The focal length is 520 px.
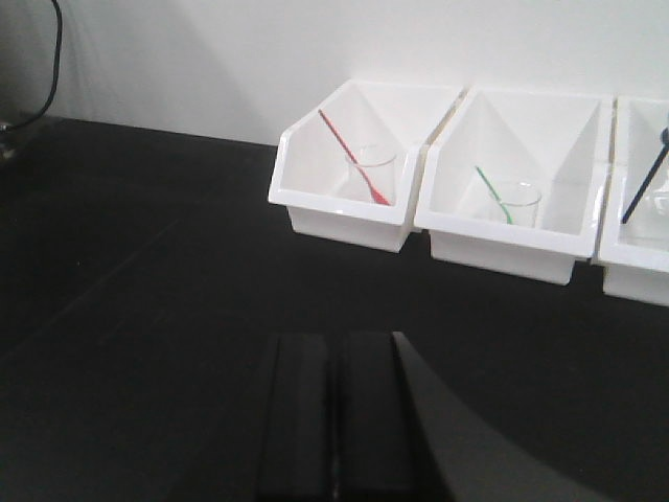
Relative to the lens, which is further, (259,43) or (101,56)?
(101,56)

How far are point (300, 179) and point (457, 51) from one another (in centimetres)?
24.0

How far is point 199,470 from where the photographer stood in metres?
0.071

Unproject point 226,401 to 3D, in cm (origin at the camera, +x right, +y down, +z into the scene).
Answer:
(-8.3, 12.8, 39.8)

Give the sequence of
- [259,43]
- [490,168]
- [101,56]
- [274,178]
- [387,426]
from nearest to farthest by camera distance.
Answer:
[387,426] < [274,178] < [490,168] < [259,43] < [101,56]

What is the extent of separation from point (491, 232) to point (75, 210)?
51.5 cm

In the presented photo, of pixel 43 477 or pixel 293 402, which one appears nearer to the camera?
pixel 293 402

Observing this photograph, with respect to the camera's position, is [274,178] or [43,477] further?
[274,178]

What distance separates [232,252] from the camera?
562 millimetres

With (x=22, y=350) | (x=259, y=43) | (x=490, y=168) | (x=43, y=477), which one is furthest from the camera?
(x=259, y=43)

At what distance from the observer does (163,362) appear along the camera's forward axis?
435mm

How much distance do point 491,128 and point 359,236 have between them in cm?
21.9

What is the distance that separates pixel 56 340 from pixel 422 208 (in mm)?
353

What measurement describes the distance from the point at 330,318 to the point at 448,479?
1.327 feet

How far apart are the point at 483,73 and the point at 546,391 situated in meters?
0.378

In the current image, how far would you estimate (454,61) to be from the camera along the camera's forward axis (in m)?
0.612

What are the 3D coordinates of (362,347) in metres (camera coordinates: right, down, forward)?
(0.006, 0.023, 0.104)

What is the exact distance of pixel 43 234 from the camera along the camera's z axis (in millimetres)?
621

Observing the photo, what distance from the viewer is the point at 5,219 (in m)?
0.657

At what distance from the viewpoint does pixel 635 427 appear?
14.08 inches

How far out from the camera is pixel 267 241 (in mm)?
577

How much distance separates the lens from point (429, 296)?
1.579 feet

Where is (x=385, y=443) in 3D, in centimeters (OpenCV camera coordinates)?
(0.8, 3.3, 8.0)
